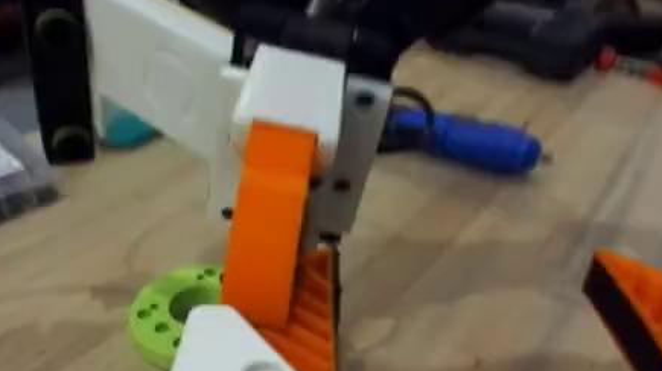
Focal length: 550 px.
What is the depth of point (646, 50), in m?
0.944
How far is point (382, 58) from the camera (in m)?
0.215
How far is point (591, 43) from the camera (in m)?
0.788
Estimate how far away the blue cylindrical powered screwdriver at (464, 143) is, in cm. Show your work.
Real size ≈ 4.5 cm
Edge pixels: (461, 162), (470, 119)
Size in the image = √((470 - 461)² + (162 - 119)²) = 44 px
Distance = focal length × real size / size in the image = 550 × 4.5 / 44 = 56.2 cm
